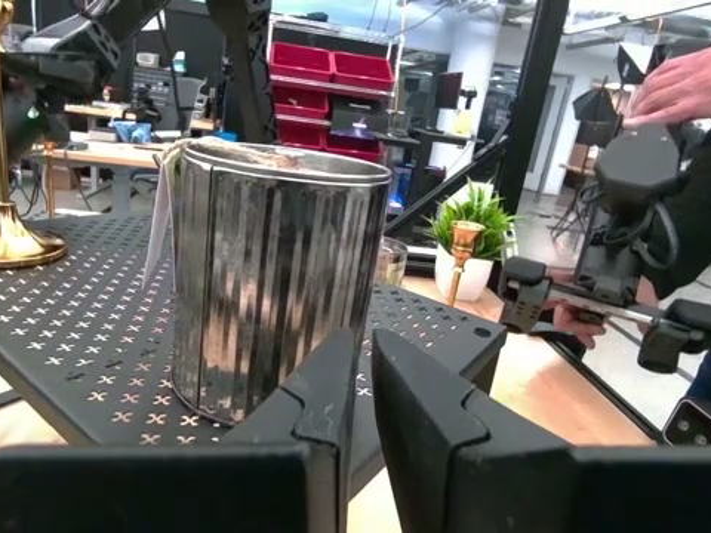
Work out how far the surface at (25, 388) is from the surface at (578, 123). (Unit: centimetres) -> Straight line: 457.5cm.
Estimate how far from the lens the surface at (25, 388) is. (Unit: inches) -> It's roughly 6.7in from the lens.
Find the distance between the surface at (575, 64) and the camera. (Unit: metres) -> That's 4.190m.
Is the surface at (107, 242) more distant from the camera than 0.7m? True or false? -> False
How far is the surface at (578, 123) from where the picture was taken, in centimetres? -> I'd say 411.3cm.
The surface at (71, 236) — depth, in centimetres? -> Depth: 31.6cm.
